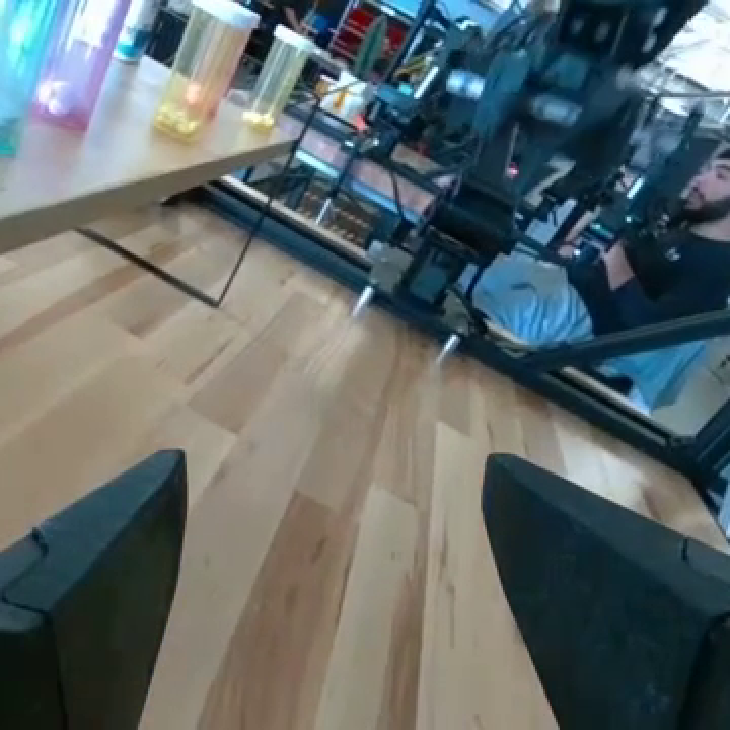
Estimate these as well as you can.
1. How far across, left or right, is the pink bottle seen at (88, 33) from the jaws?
8.2 cm left
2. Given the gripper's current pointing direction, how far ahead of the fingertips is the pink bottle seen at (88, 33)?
16.2 cm
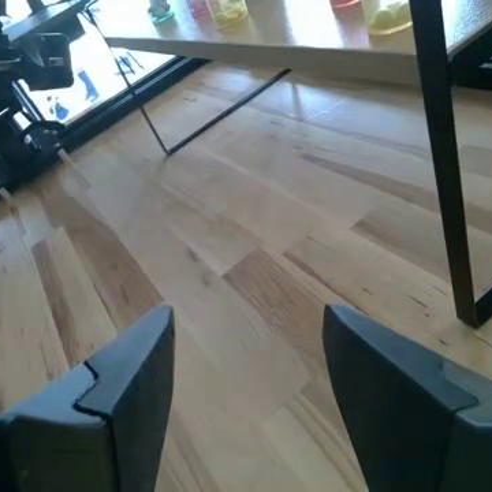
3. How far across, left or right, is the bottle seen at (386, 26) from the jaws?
5.8 cm right
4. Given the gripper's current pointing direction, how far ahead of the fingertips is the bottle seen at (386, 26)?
9.9 cm
